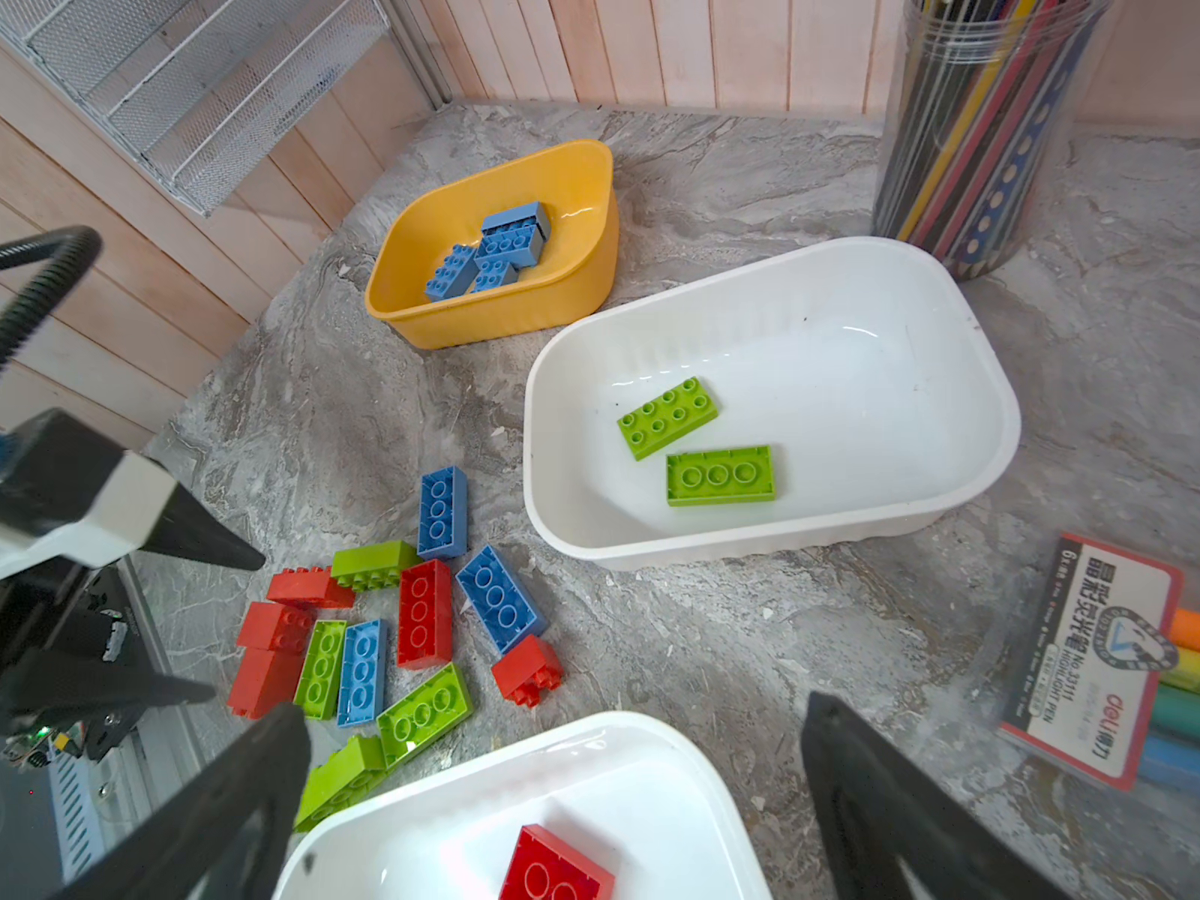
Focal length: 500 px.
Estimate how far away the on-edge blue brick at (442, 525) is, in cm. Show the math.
Real size ≈ 7.1 cm
Edges: (442, 469), (442, 558)
Size in the image = 558 - 469 = 89 px
Depth = focal length * real size / size in the image = 500 * 7.1 / 89 = 39.9 cm
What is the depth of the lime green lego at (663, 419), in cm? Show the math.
Real size ≈ 6.4 cm
Edges: (625, 440), (708, 395)
Size in the image = sqrt((708 - 625)^2 + (440 - 395)^2) = 94 px
Depth = focal length * real size / size in the image = 500 * 6.4 / 94 = 34.0 cm
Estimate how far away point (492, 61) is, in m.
0.702
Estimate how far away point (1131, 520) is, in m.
0.240
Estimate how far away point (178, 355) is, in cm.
72.3
